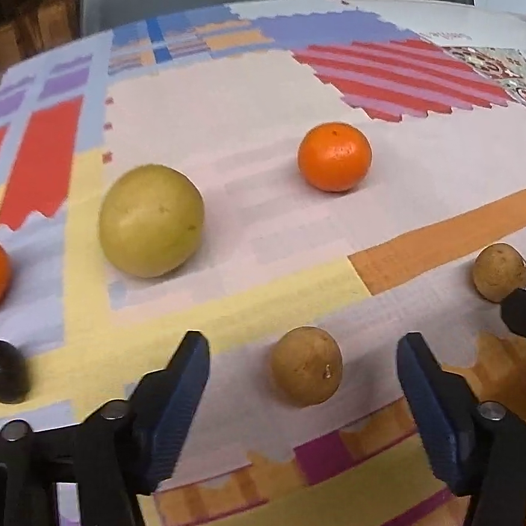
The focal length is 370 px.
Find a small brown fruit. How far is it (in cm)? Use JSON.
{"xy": [306, 365], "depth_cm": 11.7}
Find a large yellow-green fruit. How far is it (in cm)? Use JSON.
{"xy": [151, 221], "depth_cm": 13.7}
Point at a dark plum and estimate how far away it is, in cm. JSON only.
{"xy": [2, 371], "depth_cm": 10.6}
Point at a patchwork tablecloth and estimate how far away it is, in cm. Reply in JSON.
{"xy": [247, 124], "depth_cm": 25.0}
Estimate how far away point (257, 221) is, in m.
0.19
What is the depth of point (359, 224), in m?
0.19
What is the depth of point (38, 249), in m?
0.17
